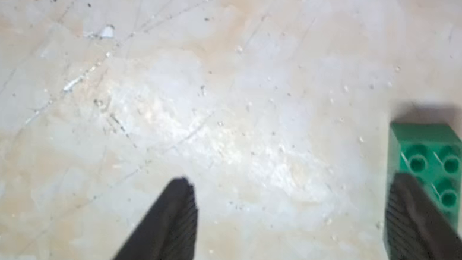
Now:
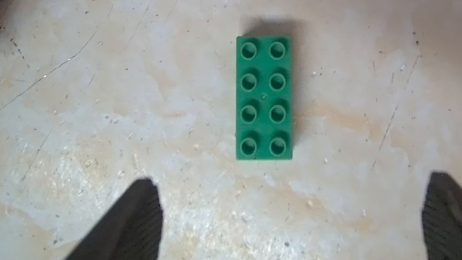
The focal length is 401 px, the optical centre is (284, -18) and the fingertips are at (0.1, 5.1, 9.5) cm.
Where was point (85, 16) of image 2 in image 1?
[201, 92]
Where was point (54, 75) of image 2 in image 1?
[166, 156]
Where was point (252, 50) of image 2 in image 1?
[421, 159]
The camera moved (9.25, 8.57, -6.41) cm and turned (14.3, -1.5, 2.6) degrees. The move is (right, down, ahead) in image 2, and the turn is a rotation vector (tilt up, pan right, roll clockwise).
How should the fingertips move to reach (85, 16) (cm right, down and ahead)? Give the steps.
Match in image 1: (201, 92)
Lens distortion: small
Corrected for the turn = (201, 92) rotated by (-14.3, 1.5, -2.6) degrees = (211, 213)
Disparity in y = 213 - 16 = 197 px
Pixels from centre = 213 - (-18) = 231 px
Depth = (focal length * move down - pixels from centre * move ahead) / disparity = (401 * 8.57 - 231 * (-6.41)) / 197 = (3436.57 - (-1480.71)) / 197 = 4917.28 / 197 = 25.0 cm
Right of the camera = (x - centre x) * depth / focal length = (85 - 284) * 25.0 / 401 = -12.4 cm
Down from the camera = (y - centre y) * depth / focal length = (16 - (-18)) * 25.0 / 401 = 2.1 cm
Offset = (right, down, depth) - fingertips = (-12.4, 2.1, 25.0) - (0.1, 5.1, 9.5) = (-12.5, -3.0, 15.5) cm
If I closed now, would that point be between the fingertips? no
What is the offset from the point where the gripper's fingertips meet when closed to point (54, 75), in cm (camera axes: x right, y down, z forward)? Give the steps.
Match in image 1: (166, 156)
Lens distortion: small
Corrected for the turn = (166, 156) rotated by (-14.3, 1.5, -2.6) degrees = (171, 297)
Disparity in y = 297 - 75 = 222 px
Pixels from centre = 297 - (-18) = 315 px
Depth = (focal length * move down - pixels from centre * move ahead) / disparity = (401 * 8.57 - 315 * (-6.41)) / 222 = (3436.57 - (-2019.15)) / 222 = 5455.72 / 222 = 24.6 cm
Right of the camera ~ -14.2 cm
Down from the camera ~ 5.3 cm
Offset = (right, down, depth) - fingertips = (-14.2, 5.3, 24.6) - (0.1, 5.1, 9.5) = (-14.3, 0.2, 15.1) cm
If I closed now, would that point be between the fingertips? no
